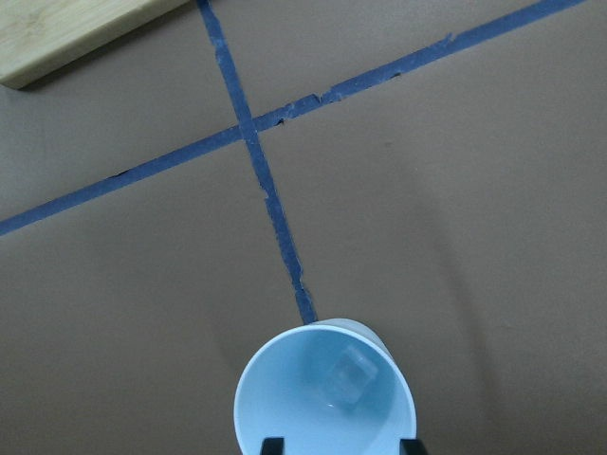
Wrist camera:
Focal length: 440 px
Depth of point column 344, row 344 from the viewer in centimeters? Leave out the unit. 25.6
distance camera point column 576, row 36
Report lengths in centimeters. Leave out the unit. 24.5
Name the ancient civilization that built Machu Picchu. Machu Picchu was built by the Inca civilization.
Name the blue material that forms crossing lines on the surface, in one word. Tape
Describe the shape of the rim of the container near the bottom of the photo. The rim is round.
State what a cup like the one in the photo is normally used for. Holding drinks
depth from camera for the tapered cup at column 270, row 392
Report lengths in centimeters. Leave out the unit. 21.4
